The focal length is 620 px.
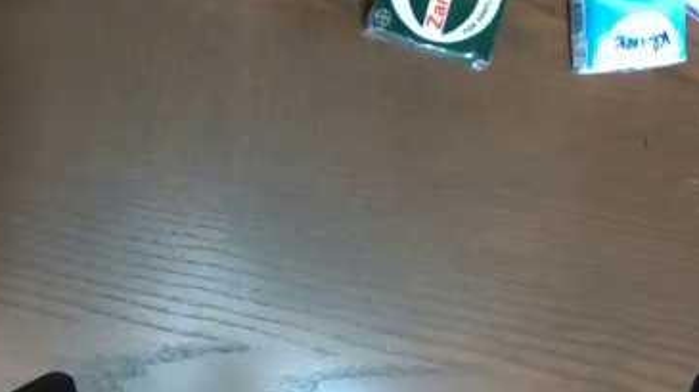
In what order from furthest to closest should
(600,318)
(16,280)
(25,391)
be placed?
(600,318) > (16,280) > (25,391)

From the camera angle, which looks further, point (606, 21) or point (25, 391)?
point (606, 21)

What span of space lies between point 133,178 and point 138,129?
25 millimetres

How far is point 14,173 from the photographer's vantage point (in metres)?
0.313

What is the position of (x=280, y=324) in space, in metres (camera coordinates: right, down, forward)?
(-0.036, 0.068, 0.335)

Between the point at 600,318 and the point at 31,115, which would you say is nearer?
the point at 31,115

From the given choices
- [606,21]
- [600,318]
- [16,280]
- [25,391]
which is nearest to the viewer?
[25,391]

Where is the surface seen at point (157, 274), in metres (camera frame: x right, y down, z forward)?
(-0.098, 0.040, 0.325)

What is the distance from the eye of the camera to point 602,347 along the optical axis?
352 mm

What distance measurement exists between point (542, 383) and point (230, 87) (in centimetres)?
23.8

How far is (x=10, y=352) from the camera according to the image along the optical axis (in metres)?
0.326

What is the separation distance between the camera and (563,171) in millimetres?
335

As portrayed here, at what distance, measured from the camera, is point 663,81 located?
332 mm

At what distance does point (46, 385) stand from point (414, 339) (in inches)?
10.52

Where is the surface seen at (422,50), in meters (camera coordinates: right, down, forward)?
(0.035, -0.070, 0.299)

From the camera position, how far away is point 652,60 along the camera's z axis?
29.9 cm

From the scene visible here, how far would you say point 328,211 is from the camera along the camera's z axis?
12.91 inches

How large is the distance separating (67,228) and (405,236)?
0.565 ft

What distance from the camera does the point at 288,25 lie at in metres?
0.313

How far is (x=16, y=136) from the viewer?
311 mm

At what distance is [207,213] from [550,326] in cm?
19.9

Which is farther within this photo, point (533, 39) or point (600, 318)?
point (600, 318)

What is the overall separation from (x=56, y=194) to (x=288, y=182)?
0.115 meters
